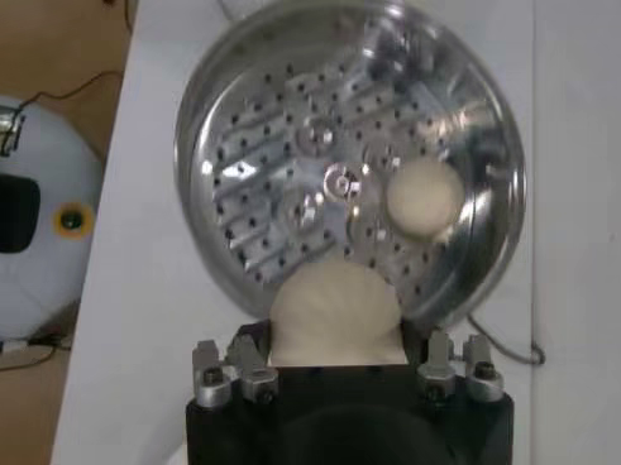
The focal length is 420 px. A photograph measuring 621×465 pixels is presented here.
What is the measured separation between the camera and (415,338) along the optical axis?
0.714 feet

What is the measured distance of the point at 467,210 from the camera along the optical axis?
40.0cm

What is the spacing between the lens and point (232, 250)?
376 mm

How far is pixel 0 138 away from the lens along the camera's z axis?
1.049m

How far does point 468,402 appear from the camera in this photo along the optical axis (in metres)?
0.149

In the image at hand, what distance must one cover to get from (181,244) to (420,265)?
0.945ft

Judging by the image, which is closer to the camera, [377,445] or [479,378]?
[377,445]

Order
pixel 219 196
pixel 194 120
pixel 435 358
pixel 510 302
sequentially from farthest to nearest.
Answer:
pixel 510 302, pixel 219 196, pixel 194 120, pixel 435 358

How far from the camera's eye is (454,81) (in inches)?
15.66

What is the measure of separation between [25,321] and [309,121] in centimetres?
88.2

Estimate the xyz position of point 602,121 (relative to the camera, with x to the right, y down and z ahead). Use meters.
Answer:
(0.464, -0.176, 0.641)

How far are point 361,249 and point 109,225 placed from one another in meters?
0.308

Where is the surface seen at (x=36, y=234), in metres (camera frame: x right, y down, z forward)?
(-0.611, 0.005, 0.945)

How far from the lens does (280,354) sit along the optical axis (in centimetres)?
22.9

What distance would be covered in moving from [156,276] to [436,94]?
379mm

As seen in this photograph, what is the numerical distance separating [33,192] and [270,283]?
828 mm

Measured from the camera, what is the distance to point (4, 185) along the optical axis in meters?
0.904

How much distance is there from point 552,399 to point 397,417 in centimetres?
55.2

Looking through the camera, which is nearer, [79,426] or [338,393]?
[338,393]

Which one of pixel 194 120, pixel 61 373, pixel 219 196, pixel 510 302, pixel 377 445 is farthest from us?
pixel 61 373

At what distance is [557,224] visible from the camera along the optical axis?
1.988 ft

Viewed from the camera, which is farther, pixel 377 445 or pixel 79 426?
pixel 79 426

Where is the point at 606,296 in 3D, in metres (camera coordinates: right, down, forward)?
(0.442, 0.095, 0.598)
